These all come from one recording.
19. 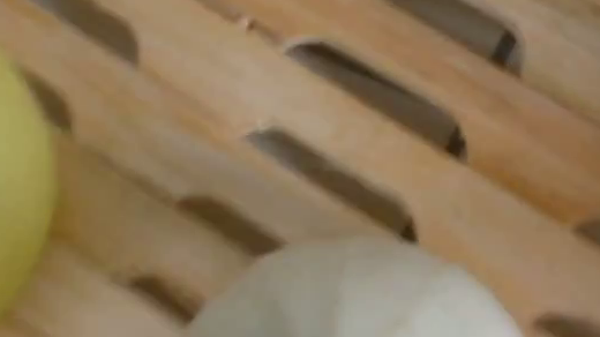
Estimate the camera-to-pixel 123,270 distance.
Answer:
Approximately 149 mm
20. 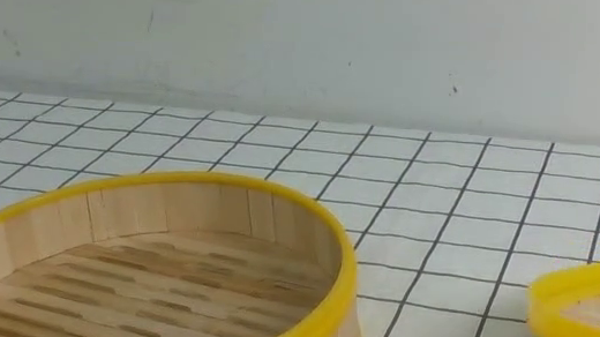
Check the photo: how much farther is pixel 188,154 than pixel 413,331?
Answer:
Approximately 253 mm
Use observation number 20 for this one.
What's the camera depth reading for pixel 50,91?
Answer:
Approximately 976 mm
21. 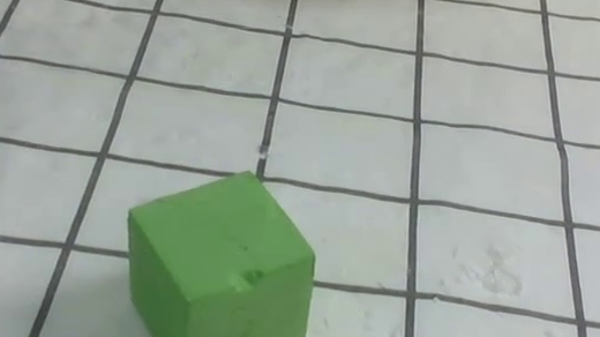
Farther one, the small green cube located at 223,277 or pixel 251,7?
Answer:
Pixel 251,7
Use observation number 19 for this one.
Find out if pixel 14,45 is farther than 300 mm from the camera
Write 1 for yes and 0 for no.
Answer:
0
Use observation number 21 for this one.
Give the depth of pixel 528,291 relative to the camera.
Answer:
Approximately 293 mm
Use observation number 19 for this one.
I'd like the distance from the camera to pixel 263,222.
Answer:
Approximately 147 mm
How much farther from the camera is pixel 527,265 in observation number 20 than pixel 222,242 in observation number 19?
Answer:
490 mm
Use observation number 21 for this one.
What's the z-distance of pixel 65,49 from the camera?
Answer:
Approximately 359 mm
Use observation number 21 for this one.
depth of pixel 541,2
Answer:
Approximately 409 mm
